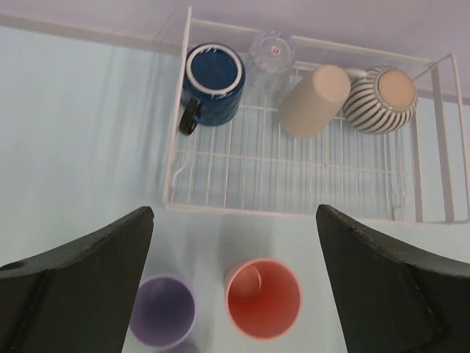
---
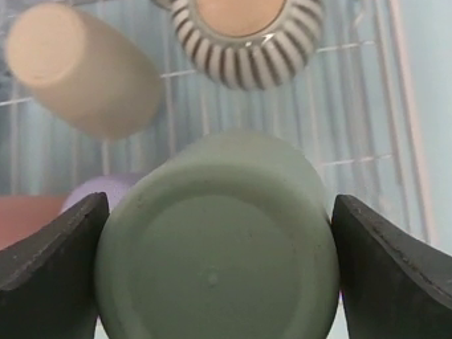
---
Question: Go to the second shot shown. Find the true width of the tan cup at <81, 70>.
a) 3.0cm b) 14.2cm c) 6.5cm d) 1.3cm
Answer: c

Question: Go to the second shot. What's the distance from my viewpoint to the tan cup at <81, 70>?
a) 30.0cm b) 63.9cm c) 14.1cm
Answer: a

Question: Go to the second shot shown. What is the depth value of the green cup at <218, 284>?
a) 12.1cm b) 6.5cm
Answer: a

